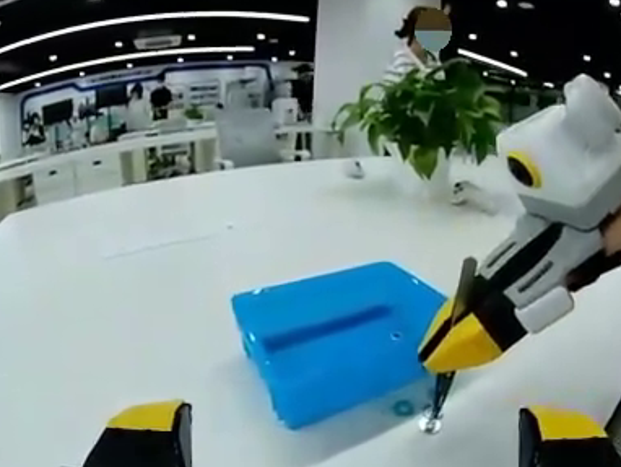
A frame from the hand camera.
Query: distance from camera to the potted plant at column 431, row 111? Answer in a sentence.
Result: The potted plant at column 431, row 111 sits about 641 millimeters away.
Query: Where along the depth axis is the spot at pixel column 125, row 36, counting from the camera? Tell me briefly.
Result: Roughly 4007 millimeters from the viewpoint.
Query: nearer the camera? the spot at pixel column 459, row 313 or the spot at pixel column 125, row 433
Answer in a sentence.
Result: That's the spot at pixel column 125, row 433.
Query: The spot at pixel column 340, row 87 to the tweezers at column 439, row 401, how far? Answer in a sentence.
Result: That's roughly 3129 millimeters.
Query: How far does the camera sit from the tweezers at column 439, row 401? Answer in a sentence.
Result: The camera is 210 millimeters from the tweezers at column 439, row 401.
Query: Between the spot at pixel column 547, row 117 and the spot at pixel column 340, row 87, how much farther out is the latter? Tell me briefly.
Result: Around 2813 millimeters, I think.
Query: how far away is the spot at pixel column 327, row 251 from the camera in this shot
Tell me briefly.
Result: Estimated at 509 millimeters.
